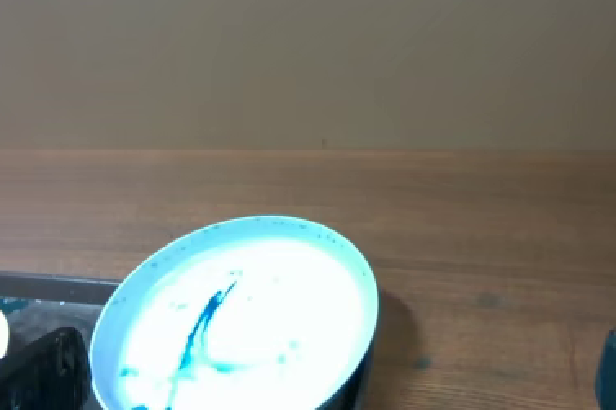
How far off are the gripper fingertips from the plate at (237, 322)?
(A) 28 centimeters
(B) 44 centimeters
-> A
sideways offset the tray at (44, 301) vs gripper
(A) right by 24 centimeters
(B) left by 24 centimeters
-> B
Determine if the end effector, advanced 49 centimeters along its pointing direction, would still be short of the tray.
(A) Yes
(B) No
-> B
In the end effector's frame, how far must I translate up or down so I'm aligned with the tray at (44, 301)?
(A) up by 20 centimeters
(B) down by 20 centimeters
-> B
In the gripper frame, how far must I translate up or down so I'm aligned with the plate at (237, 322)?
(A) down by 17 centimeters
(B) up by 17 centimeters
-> A
